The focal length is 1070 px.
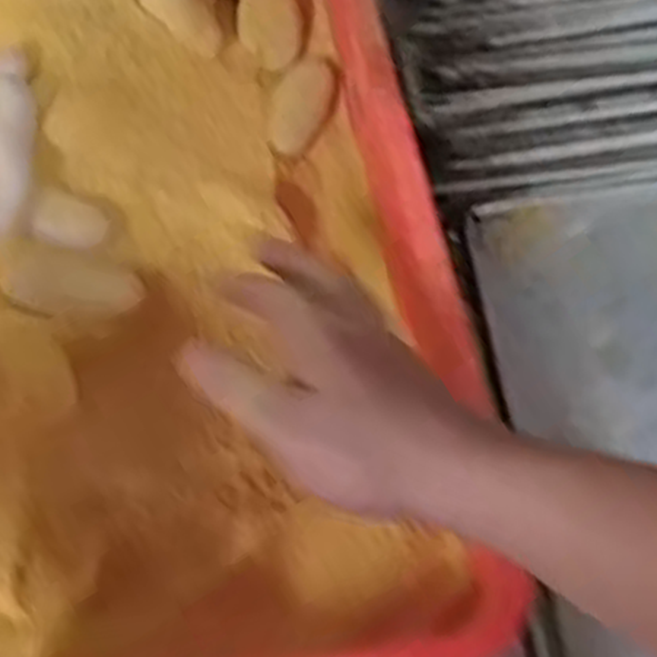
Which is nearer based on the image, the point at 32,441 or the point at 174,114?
the point at 32,441

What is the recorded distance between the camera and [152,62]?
609mm

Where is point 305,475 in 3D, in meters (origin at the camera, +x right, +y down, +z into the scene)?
(-0.009, 0.057, 0.419)

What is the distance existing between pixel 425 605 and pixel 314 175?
0.259m

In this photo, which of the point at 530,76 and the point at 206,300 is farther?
the point at 206,300

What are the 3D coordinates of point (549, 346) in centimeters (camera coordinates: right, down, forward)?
(12.4, 1.0, 60.2)

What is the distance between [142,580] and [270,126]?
0.907ft

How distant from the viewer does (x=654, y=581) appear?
0.385m

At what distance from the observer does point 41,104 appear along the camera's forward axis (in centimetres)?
55.9

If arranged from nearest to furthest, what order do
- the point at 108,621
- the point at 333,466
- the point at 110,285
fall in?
the point at 333,466
the point at 108,621
the point at 110,285

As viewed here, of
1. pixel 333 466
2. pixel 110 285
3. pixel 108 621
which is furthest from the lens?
pixel 110 285

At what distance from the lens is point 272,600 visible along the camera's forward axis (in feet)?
1.740

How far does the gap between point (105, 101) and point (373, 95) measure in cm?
14.6

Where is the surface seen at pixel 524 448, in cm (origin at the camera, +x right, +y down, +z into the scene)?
(7.4, 4.5, 40.7)

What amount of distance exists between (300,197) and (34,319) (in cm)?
17.6

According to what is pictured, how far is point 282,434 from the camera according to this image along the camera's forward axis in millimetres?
420

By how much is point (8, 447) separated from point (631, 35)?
36.2cm

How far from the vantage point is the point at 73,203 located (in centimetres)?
55.0

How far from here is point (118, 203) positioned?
57.2cm

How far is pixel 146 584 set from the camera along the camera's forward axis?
1.699 feet

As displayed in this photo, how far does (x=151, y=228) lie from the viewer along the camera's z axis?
0.579m

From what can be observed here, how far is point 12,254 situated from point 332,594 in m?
0.237

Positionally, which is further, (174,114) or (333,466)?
(174,114)
